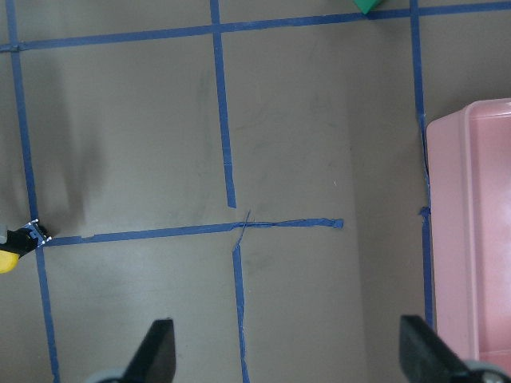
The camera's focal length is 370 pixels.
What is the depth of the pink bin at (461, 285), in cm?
38.0
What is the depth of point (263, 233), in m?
0.460
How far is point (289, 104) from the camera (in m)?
0.446
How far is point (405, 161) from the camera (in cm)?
45.3
